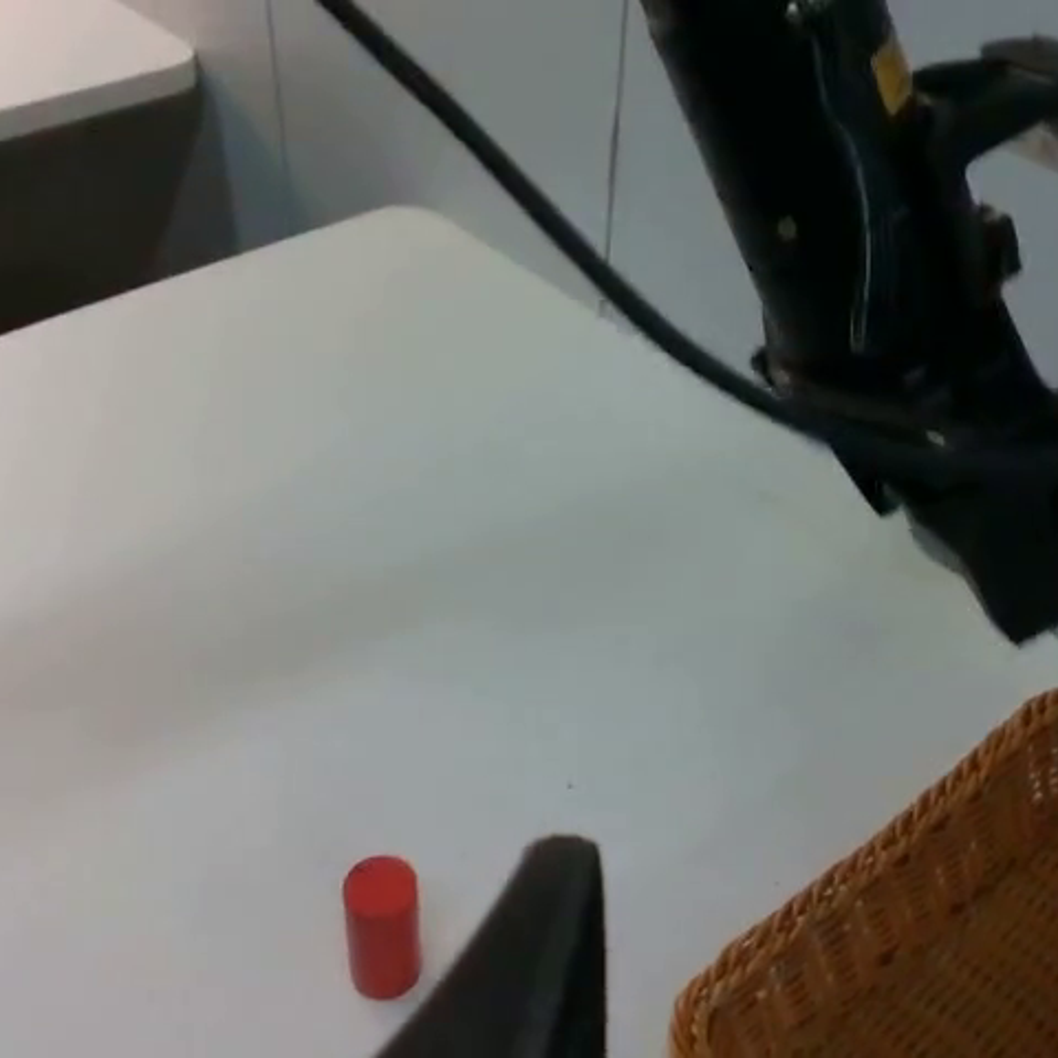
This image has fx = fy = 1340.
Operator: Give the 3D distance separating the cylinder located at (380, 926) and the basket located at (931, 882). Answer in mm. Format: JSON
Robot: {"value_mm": 233}
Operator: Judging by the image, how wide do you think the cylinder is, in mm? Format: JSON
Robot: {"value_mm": 27}
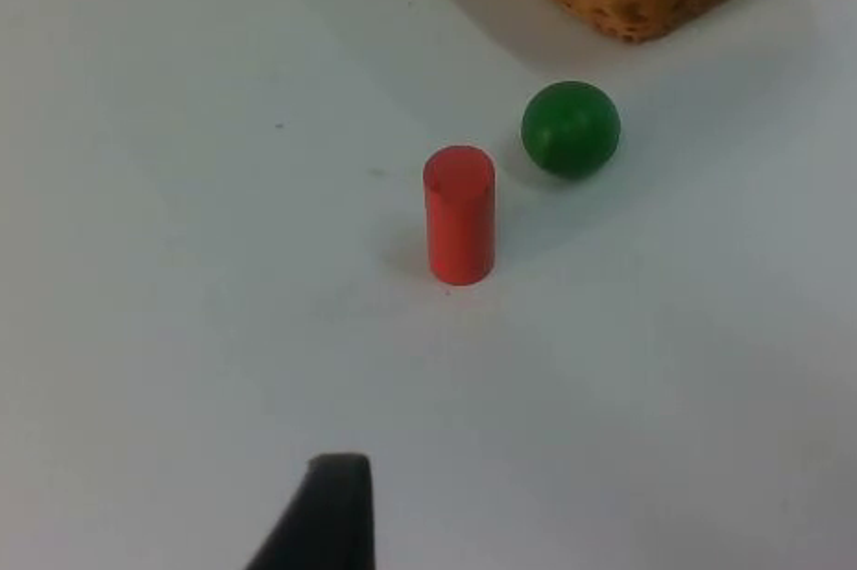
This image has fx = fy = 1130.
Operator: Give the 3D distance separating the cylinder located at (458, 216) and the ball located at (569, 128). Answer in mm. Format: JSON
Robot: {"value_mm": 80}
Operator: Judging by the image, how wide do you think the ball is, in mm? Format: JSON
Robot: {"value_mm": 44}
